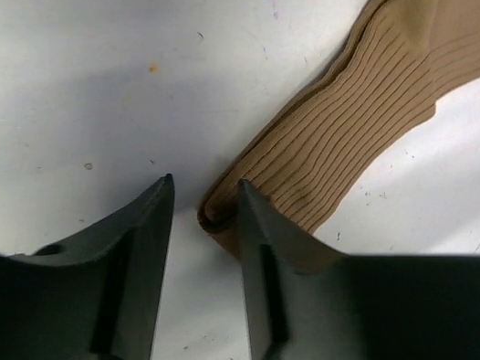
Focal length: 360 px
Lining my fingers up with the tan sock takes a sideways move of 12.2 cm to the right.
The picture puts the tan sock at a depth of 19.2 cm.
